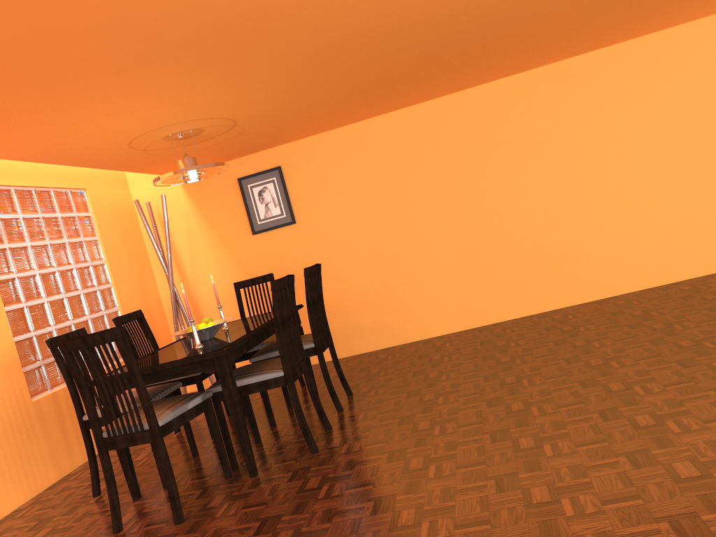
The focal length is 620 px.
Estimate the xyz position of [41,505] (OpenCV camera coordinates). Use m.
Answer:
(-1.58, 1.19, 3.10)

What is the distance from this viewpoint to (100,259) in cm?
440

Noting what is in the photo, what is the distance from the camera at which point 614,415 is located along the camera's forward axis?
91.6 inches

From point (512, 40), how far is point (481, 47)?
7.0 inches

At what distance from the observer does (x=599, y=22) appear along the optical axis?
3537 millimetres

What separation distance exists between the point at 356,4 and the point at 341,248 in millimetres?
2629

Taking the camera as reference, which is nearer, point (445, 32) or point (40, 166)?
point (445, 32)

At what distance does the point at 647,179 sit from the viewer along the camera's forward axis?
4.34 metres

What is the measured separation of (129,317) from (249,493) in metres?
1.61

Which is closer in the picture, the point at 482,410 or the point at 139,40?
the point at 139,40

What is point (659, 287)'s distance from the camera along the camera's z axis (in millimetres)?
4366

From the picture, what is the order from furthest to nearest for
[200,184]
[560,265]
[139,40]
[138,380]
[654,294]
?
[200,184], [560,265], [654,294], [138,380], [139,40]

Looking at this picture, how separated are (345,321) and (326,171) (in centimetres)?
116

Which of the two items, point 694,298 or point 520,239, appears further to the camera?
point 520,239

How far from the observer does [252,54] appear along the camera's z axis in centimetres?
250

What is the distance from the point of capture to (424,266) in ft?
15.3

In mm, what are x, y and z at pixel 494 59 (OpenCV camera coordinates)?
(827, -1268, 3753)

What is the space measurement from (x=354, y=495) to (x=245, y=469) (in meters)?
0.79

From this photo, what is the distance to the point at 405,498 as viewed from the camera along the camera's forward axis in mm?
2099

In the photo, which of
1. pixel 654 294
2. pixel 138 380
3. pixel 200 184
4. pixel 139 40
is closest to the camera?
pixel 139 40

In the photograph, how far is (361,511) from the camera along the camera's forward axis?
6.85 feet

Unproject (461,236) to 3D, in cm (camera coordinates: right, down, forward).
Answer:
(76, -24, 460)

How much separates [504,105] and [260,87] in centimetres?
212
